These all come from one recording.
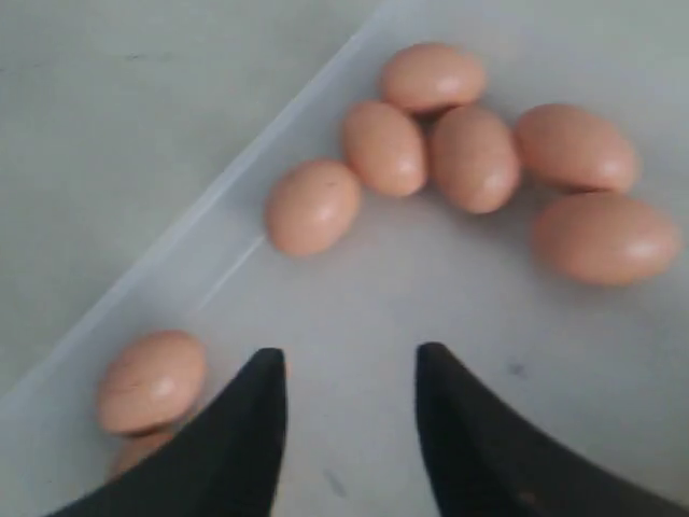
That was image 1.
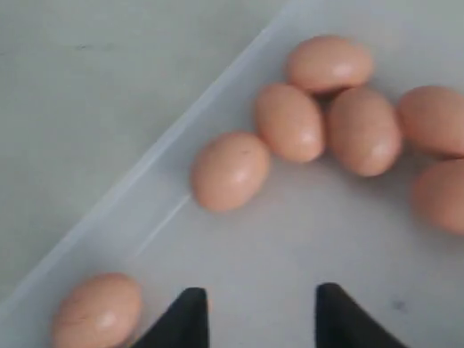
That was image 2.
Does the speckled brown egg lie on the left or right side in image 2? left
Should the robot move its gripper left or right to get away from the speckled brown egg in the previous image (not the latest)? right
